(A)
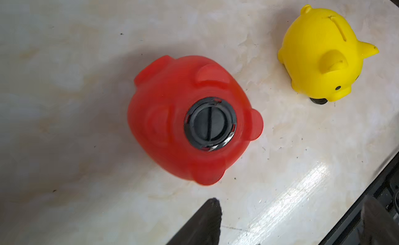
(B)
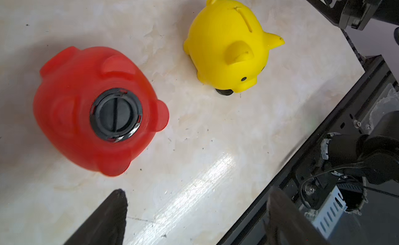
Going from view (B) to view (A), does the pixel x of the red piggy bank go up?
yes

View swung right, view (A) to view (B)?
yes

